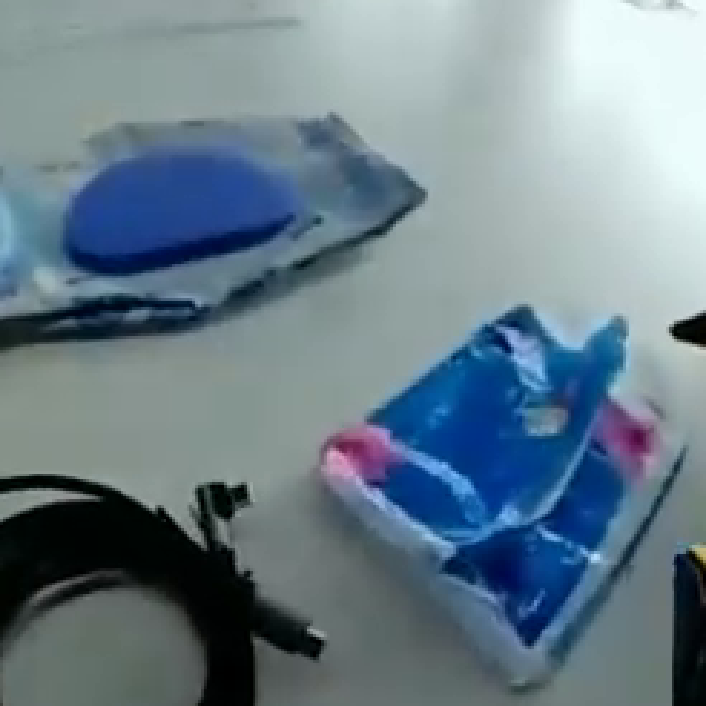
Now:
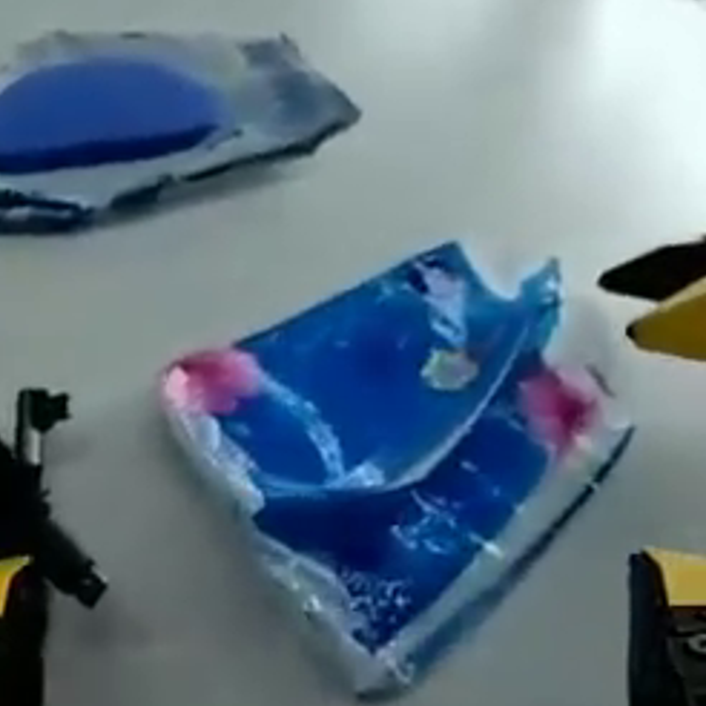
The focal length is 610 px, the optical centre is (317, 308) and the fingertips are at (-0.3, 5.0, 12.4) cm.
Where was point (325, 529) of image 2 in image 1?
[488, 564]
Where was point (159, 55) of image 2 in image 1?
[224, 144]
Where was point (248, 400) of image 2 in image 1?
[395, 467]
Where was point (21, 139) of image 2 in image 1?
[119, 240]
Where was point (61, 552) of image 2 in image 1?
[281, 621]
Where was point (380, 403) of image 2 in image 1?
[500, 454]
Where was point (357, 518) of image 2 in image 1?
[507, 550]
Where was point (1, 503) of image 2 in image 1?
[200, 587]
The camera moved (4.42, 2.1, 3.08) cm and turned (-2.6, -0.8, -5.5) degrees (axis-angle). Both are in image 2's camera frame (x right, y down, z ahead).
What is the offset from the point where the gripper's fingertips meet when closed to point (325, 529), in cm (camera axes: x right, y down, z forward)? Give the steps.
Same point in image 1: (488, 564)
Lens distortion: too large to triangulate
Depth by eye ≈ 14.1 cm
Right of the camera ≈ 0.2 cm
Down from the camera ≈ 5.3 cm
Offset = (right, down, depth) - fingertips = (0.2, 5.3, 14.1) - (-0.3, 5.0, 12.4) = (0.5, 0.3, 1.7) cm
Is that point where the fingertips would close? no
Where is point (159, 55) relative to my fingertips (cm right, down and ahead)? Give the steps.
Same point in image 1: (224, 144)
Lens distortion: too large to triangulate
Depth by eye ≈ 28.7 cm
Right of the camera ≈ -8.1 cm
Down from the camera ≈ -13.0 cm
Offset = (right, down, depth) - fingertips = (-8.1, -13.0, 28.7) - (-0.3, 5.0, 12.4) = (-7.8, -18.0, 16.3) cm
Is that point where the fingertips would close? no
